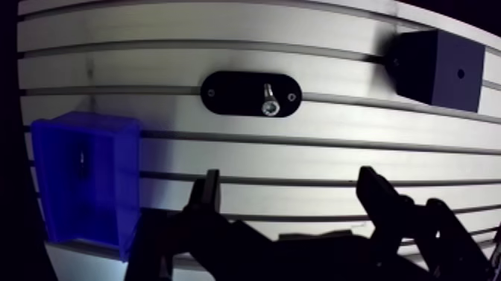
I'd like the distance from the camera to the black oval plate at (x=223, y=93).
approx. 0.287 m

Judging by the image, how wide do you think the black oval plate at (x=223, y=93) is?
approx. 0.045 m

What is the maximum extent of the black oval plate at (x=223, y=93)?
approx. 0.105 m

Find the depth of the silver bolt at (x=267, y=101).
approx. 0.246 m

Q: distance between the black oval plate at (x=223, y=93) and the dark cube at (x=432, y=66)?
approx. 0.213 m

